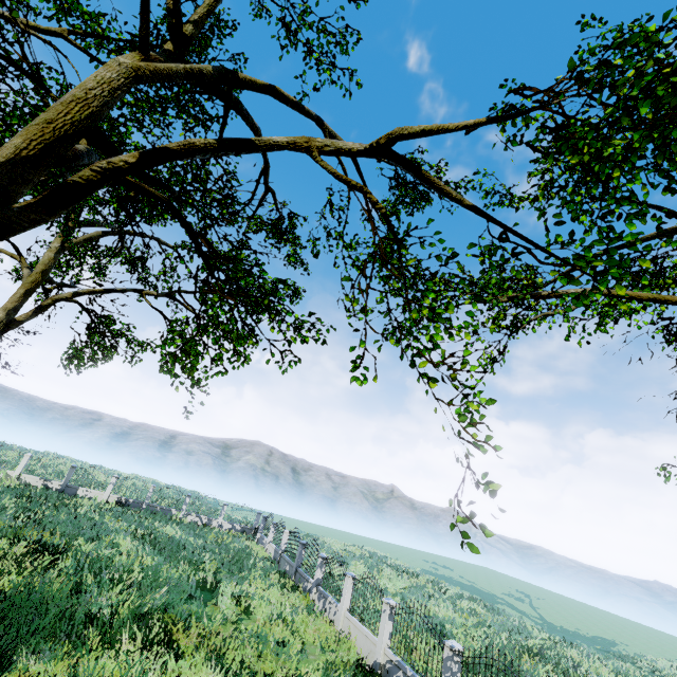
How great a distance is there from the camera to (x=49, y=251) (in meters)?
22.6

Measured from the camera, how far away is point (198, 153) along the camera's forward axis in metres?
6.95

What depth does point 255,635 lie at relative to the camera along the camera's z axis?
40.4 ft

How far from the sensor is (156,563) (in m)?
15.5

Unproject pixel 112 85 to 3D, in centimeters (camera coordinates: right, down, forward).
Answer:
(-495, -556, 743)

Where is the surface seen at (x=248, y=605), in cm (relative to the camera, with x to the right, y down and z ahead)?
(-398, 1175, 1489)

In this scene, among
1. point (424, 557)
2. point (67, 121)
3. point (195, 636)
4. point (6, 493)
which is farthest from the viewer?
point (424, 557)

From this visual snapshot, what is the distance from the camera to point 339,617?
1455cm

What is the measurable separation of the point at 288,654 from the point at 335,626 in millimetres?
4034

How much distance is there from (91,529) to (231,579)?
8208 mm

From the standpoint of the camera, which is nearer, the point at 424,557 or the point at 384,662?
the point at 384,662

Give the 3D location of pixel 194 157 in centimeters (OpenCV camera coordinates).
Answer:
(-298, -374, 698)

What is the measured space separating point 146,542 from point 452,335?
21724 millimetres

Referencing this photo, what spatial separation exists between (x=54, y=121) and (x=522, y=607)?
5140 cm

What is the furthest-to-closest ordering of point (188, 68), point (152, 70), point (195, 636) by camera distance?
1. point (195, 636)
2. point (188, 68)
3. point (152, 70)

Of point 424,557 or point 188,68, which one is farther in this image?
point 424,557

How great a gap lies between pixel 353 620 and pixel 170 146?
1732 centimetres

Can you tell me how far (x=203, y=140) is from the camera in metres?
6.88

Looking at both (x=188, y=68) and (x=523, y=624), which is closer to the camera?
(x=188, y=68)

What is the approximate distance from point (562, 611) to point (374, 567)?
98.5 feet

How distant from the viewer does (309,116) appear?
41.6ft

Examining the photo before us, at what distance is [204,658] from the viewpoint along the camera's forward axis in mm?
9484

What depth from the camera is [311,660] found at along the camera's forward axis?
38.1ft
